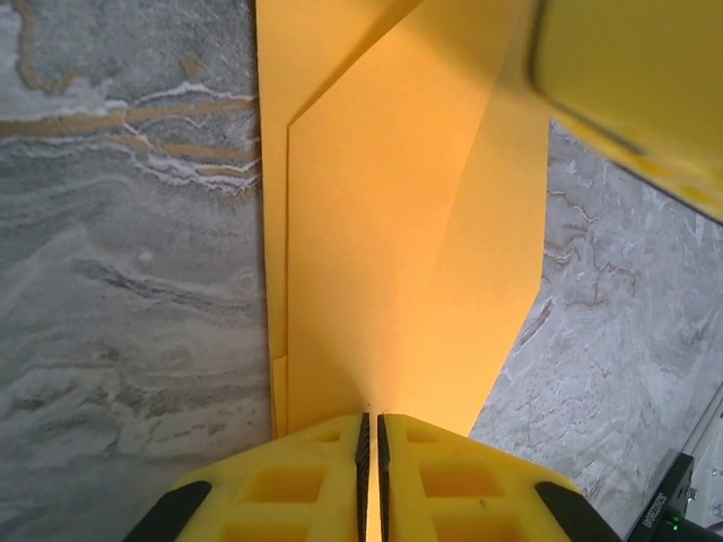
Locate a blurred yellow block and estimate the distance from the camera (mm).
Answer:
(633, 78), 55 mm

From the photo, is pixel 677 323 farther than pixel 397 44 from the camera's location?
Yes

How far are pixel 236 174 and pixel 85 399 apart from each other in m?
0.040

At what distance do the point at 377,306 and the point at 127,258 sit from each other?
0.051 meters

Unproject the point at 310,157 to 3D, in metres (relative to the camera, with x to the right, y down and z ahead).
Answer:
(-0.010, -0.020, 0.079)

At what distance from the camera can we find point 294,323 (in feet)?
0.275

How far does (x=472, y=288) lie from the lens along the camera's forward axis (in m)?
0.122

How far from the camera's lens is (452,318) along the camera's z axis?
0.118 metres

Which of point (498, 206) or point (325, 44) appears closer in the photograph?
point (325, 44)

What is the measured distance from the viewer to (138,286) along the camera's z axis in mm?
64

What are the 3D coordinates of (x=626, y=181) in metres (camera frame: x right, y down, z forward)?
(0.116, -0.040, 0.196)

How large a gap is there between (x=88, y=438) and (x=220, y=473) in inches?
0.76

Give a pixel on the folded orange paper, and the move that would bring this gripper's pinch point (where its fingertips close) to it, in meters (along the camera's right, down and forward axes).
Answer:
(384,283), offset (0.003, -0.032, 0.005)

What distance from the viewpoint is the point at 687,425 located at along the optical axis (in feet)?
1.305

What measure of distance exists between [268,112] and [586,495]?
245 mm

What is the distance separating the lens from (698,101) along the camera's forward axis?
51mm

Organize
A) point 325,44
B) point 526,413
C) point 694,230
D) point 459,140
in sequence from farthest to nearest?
1. point 694,230
2. point 526,413
3. point 459,140
4. point 325,44

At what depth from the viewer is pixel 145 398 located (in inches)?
2.66

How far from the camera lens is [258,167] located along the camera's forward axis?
0.075 metres
